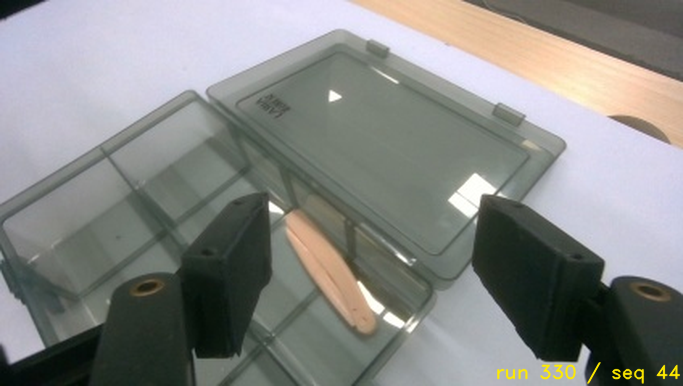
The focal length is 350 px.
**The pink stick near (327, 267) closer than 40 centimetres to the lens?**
yes

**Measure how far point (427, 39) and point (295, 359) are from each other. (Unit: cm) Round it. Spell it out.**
twenty-seven centimetres

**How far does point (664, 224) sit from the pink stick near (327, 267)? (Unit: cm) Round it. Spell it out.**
nineteen centimetres

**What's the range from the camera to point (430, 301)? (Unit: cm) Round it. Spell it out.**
eighteen centimetres

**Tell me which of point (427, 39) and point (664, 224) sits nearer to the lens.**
point (664, 224)

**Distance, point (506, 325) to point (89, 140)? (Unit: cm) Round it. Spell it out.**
thirty-one centimetres

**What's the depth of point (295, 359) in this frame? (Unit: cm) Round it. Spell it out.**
seventeen centimetres

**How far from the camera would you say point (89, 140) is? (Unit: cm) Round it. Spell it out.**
twenty-seven centimetres

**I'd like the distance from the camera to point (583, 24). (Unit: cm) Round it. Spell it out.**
one hundred thirty-eight centimetres

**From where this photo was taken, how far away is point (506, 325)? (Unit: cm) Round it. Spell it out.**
seventeen centimetres

